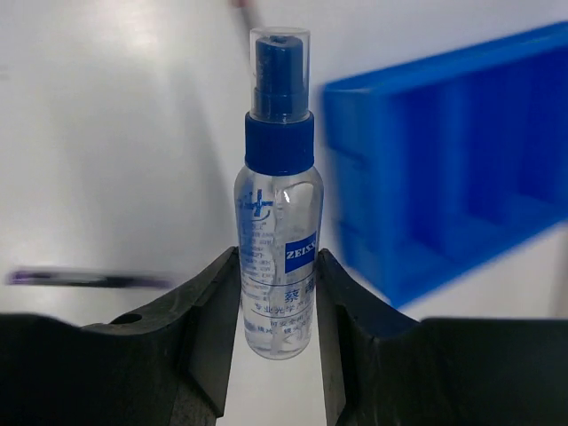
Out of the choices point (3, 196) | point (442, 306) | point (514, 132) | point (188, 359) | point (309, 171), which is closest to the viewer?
point (188, 359)

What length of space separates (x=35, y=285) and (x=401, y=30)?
37.1 cm

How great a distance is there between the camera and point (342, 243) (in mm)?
356

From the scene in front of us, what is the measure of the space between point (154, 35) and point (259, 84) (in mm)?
181

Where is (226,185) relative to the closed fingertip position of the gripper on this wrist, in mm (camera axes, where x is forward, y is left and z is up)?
(147, 49, 40)

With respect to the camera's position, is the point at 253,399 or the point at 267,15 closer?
the point at 267,15

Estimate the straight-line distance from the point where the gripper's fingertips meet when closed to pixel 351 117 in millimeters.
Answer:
151

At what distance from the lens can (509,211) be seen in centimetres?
41.3

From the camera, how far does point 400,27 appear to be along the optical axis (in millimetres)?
315

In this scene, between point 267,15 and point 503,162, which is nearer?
point 267,15

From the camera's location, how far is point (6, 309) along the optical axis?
10.11 inches

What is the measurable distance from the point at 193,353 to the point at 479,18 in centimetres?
41.1

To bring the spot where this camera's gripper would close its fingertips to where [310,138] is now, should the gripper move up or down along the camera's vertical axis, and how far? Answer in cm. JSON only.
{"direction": "up", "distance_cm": 4.2}

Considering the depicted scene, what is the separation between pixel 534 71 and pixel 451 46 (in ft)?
0.322

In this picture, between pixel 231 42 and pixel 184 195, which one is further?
pixel 184 195

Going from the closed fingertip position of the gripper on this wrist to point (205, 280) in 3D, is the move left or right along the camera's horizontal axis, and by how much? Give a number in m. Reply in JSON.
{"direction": "left", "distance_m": 0.020}

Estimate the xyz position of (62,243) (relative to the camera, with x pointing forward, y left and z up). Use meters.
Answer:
(0.257, 0.171, -0.025)

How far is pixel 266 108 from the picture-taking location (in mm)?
102

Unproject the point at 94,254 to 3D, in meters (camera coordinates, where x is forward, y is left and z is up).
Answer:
(0.269, 0.154, -0.034)

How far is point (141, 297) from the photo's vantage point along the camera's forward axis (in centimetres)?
29.7

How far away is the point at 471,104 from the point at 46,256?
1.331ft

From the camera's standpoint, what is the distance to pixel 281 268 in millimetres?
124

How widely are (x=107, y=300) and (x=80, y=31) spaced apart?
7.90 inches

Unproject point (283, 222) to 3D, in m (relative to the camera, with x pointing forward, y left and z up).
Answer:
(0.116, 0.003, -0.004)

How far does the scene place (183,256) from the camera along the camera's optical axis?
30.0cm

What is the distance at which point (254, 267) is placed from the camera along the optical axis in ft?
0.416

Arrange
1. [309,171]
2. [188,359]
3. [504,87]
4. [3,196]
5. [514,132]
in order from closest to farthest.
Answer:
[188,359] → [309,171] → [3,196] → [504,87] → [514,132]
